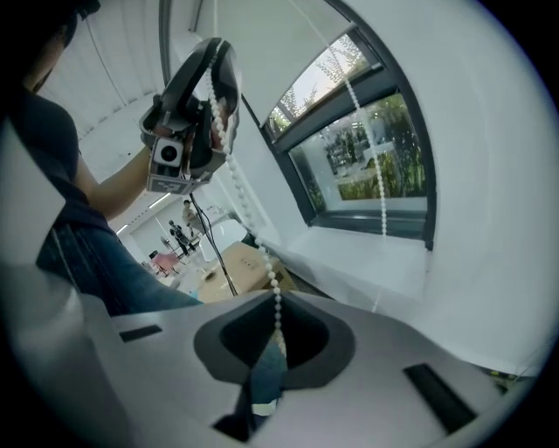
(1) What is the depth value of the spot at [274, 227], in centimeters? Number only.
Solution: 85.1
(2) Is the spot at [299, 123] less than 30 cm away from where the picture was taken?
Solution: no
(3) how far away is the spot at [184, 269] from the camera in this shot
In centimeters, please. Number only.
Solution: 320.6
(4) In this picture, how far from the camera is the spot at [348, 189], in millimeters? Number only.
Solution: 800
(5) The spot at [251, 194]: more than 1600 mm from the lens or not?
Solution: no
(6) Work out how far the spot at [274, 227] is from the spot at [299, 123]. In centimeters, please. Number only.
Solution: 61.5
